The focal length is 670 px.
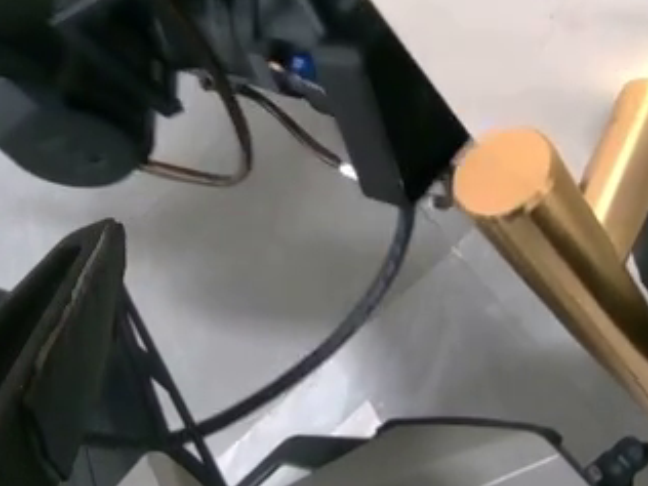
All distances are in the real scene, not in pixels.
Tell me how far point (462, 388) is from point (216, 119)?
478 mm

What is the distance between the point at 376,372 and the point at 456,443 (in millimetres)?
476

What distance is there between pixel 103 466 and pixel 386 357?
2.081ft

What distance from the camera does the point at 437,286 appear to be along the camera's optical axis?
971 millimetres

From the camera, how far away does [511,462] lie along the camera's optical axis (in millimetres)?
523

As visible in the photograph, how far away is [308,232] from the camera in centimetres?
87.0

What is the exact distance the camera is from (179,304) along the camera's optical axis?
88.5 centimetres

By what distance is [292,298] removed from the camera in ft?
3.125

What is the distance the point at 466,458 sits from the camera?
54.4cm

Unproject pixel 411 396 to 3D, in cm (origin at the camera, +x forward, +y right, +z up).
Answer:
(97.1, 12.7, -22.5)

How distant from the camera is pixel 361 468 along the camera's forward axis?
59.7 centimetres

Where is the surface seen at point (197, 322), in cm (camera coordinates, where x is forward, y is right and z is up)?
(92.1, -17.4, -11.0)

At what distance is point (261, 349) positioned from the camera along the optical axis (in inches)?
39.59

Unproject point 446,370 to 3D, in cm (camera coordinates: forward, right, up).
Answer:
(92.7, 16.9, -17.7)

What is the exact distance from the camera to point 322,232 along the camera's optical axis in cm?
87.9

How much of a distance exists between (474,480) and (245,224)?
0.422m
